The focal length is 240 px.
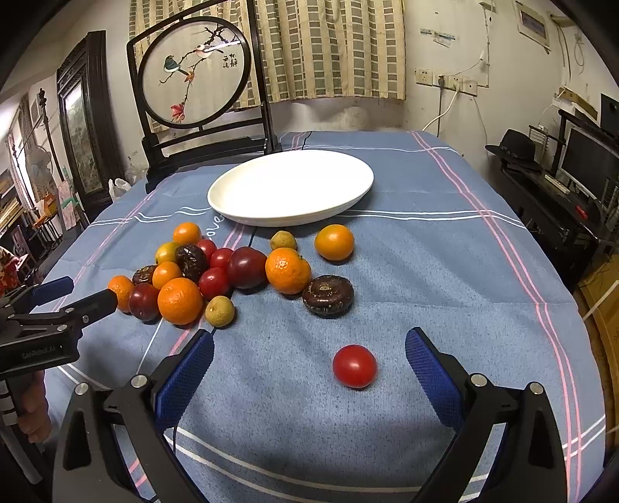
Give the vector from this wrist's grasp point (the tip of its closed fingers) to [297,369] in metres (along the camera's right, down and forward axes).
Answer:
(-0.011, 0.042, 0.036)

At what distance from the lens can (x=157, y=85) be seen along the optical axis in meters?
0.367

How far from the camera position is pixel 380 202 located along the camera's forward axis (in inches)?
13.05

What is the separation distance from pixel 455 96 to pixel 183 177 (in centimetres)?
123.3

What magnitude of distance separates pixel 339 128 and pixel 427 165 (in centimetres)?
79.8

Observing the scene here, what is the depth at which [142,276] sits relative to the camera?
230 mm

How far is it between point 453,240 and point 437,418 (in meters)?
0.202

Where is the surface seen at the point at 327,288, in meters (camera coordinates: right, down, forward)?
(0.014, 0.021, 0.198)

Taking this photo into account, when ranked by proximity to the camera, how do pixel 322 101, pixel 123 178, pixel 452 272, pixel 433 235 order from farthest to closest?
pixel 123 178 → pixel 322 101 → pixel 433 235 → pixel 452 272

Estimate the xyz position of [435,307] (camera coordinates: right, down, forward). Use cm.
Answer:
(11.0, 3.9, 18.8)

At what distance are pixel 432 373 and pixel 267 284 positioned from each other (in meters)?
0.180

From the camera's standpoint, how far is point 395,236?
0.268 meters

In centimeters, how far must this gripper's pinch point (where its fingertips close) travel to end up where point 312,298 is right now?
6.6

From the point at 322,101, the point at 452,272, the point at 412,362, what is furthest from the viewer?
the point at 322,101

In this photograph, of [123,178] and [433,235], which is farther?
[123,178]

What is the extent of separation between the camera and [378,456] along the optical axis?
0.110 m

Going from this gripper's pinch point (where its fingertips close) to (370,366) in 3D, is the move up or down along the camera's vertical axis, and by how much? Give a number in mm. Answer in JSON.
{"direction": "down", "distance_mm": 30}

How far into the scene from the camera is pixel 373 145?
54.1 centimetres

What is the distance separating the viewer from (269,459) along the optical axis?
114mm

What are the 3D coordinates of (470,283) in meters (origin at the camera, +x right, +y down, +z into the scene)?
(0.157, 0.020, 0.197)

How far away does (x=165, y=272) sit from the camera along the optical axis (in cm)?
21.9

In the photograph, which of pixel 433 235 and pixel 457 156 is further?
pixel 457 156

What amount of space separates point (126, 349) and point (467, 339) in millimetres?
319

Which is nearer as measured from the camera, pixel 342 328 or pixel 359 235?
pixel 342 328

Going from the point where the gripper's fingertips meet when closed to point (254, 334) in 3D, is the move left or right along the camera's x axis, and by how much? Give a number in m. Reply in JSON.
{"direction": "left", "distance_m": 0.049}

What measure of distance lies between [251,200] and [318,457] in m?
0.349

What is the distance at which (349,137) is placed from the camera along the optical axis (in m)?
0.602
